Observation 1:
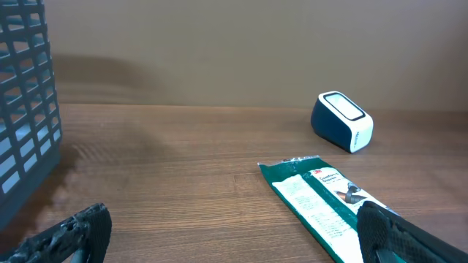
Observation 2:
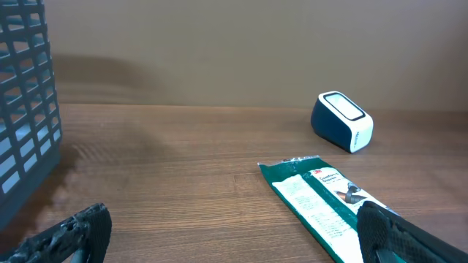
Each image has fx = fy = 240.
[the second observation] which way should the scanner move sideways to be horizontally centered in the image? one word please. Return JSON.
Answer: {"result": "left"}
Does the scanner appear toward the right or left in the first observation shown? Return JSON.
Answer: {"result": "right"}
